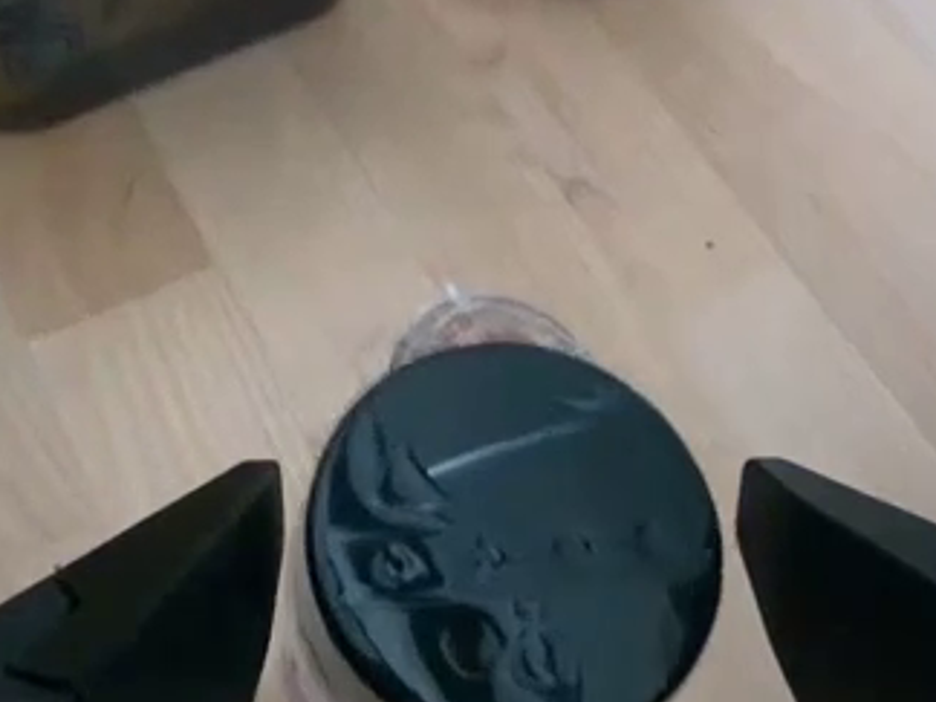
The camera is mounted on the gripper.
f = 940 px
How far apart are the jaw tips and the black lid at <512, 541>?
approx. 18 millimetres

